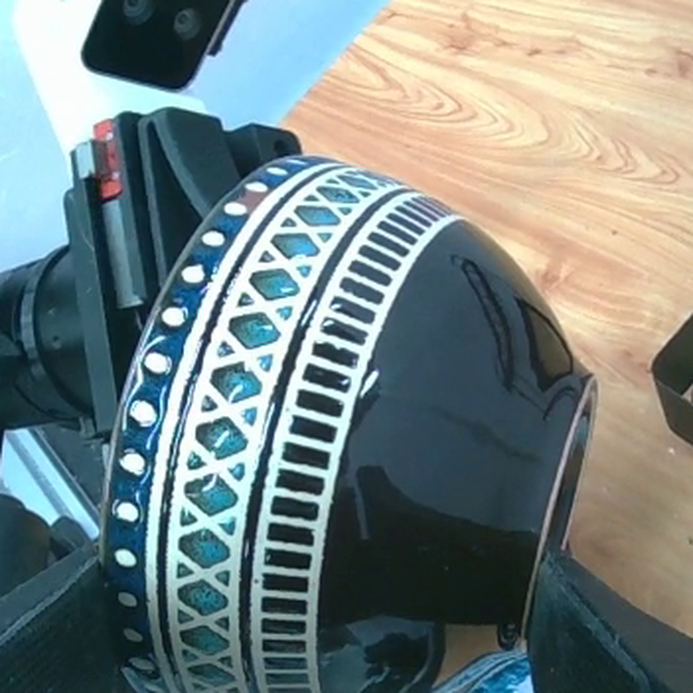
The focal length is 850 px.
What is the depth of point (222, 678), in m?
0.127
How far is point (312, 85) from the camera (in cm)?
72.7
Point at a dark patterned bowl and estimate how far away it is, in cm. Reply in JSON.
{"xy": [354, 427], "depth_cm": 12.0}
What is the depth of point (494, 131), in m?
0.606
